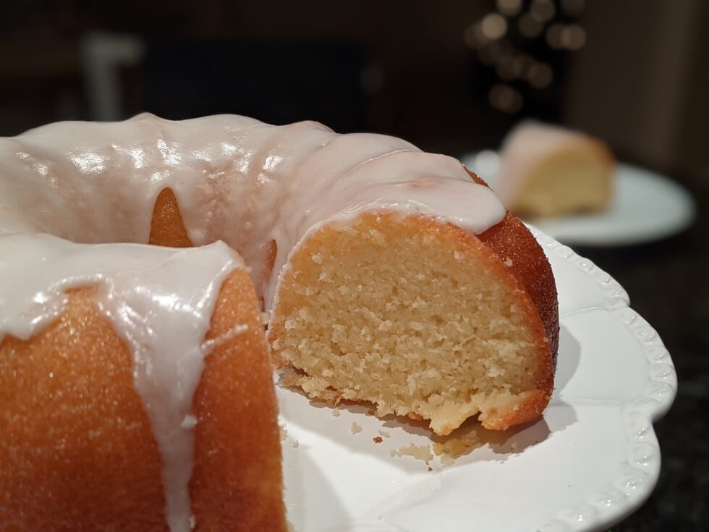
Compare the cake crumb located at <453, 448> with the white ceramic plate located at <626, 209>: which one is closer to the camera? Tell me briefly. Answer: The cake crumb.
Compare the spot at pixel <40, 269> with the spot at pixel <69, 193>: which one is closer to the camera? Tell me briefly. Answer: The spot at pixel <40, 269>.
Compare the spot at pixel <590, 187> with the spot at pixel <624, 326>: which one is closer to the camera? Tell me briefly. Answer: The spot at pixel <624, 326>.
